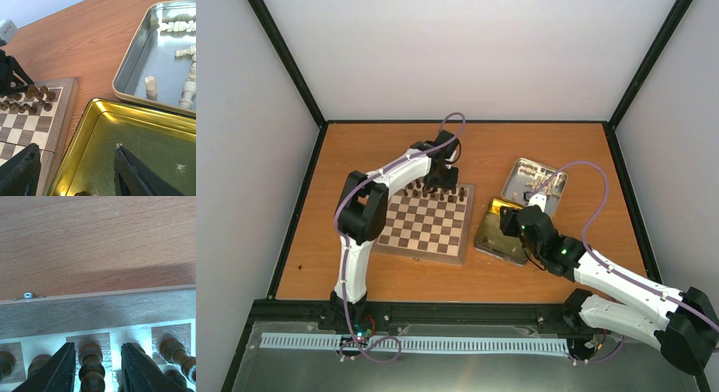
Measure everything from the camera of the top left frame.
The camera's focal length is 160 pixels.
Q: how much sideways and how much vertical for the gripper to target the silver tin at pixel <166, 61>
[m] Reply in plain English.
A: The end effector points straight at the silver tin at pixel <166, 61> after shifting 0.147 m to the right and 0.003 m up.
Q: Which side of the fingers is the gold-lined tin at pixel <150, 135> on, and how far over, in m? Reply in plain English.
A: Measured left/right from the fingertips, the gold-lined tin at pixel <150, 135> sits 0.101 m to the right.
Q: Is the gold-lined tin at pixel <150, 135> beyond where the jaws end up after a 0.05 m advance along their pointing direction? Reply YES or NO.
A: YES
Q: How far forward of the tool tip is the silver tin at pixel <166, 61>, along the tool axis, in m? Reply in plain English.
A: For the fingertips to be even with the silver tin at pixel <166, 61>, the arm must advance 0.195 m.
